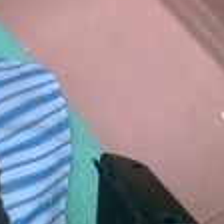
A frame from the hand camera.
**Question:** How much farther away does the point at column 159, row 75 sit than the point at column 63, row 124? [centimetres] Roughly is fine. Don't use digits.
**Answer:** six centimetres

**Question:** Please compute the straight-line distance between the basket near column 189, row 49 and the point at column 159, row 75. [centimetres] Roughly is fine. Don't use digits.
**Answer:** three centimetres

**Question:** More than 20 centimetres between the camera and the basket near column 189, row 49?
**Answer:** yes

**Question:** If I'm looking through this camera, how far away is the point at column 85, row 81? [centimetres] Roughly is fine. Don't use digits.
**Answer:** twenty-four centimetres

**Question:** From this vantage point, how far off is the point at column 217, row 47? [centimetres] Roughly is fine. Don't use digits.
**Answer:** twenty-eight centimetres

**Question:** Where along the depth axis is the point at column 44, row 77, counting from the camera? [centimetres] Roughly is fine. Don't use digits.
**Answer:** twenty-one centimetres

